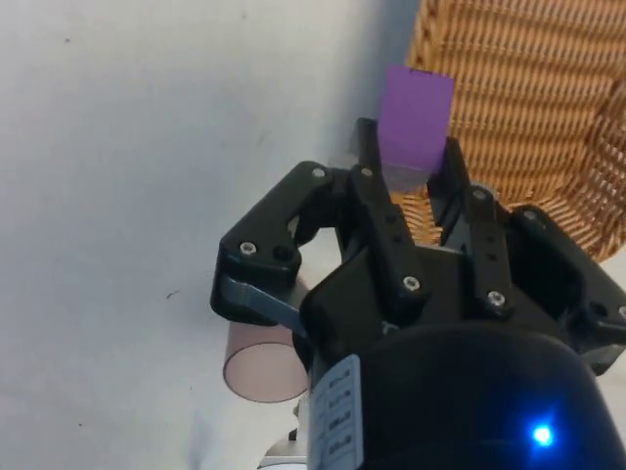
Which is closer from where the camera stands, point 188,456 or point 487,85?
point 487,85

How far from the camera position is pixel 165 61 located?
38.8 cm

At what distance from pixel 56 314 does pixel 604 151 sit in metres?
0.460

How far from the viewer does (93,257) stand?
1.592 feet

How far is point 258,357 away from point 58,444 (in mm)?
331

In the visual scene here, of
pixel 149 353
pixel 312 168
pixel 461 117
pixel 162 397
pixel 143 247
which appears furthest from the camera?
pixel 162 397

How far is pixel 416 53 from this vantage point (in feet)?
1.083

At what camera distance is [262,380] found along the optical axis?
45.2 centimetres

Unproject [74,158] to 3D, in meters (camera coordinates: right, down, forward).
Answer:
(-0.172, -0.062, 0.429)

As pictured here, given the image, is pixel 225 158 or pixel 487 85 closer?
pixel 487 85

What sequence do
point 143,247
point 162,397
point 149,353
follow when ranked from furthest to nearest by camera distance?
1. point 162,397
2. point 149,353
3. point 143,247

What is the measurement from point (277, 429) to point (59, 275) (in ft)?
0.928

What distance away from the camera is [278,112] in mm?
414

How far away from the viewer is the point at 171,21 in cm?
37.3

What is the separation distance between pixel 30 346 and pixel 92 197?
0.183 m

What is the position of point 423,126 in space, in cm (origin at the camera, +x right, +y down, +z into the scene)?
(4.0, -4.3, 21.8)

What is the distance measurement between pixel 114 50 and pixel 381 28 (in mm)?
171

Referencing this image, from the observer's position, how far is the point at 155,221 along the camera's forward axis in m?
0.466

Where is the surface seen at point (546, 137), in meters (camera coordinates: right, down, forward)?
(0.166, -0.077, 0.431)

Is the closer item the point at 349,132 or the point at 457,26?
the point at 457,26

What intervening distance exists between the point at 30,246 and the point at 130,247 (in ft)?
0.252

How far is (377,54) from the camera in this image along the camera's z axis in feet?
1.286

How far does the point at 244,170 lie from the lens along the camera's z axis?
44.2 cm
